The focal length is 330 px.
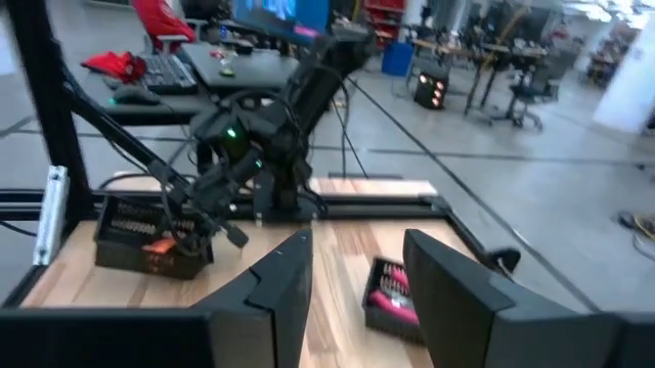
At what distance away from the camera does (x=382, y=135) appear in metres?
3.792

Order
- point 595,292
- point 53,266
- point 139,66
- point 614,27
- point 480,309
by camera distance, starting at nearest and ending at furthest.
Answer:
point 480,309, point 53,266, point 139,66, point 595,292, point 614,27

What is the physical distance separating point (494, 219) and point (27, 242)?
2.724 m

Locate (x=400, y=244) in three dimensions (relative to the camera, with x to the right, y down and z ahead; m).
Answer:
(0.142, 0.115, 0.654)

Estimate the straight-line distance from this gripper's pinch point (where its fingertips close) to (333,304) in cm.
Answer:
42.5

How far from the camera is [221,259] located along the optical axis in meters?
0.549

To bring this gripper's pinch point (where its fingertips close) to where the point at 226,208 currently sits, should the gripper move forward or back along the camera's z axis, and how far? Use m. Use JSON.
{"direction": "forward", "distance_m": 0.361}

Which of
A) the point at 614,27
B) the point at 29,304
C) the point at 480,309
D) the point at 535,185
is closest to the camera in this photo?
the point at 480,309

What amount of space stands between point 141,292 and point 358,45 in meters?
0.517

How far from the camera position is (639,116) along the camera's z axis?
482.8 centimetres

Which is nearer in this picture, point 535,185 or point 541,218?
point 541,218

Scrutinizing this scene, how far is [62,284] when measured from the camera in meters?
0.459

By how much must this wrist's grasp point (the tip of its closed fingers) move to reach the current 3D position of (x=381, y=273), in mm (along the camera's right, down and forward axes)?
(74, 120, 422)

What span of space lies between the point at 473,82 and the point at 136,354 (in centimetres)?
621.9

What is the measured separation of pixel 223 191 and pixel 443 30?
5736mm

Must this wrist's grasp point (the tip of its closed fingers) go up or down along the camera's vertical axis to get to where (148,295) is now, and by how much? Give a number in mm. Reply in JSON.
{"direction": "down", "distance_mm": 136}

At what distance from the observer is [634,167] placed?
4129 millimetres

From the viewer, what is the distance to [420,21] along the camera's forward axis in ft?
18.013

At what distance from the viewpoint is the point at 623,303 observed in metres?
1.997

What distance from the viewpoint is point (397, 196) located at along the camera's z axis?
78.7cm

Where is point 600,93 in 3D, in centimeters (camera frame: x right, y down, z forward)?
(446.2, -152.7, 543.4)

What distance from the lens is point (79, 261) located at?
0.499 m

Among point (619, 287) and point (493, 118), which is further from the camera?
point (493, 118)

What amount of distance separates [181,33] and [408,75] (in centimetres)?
423.5

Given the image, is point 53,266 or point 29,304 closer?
point 29,304

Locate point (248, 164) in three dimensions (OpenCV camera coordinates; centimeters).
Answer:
(-11.6, -3.2, 48.4)

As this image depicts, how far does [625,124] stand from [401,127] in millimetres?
3617
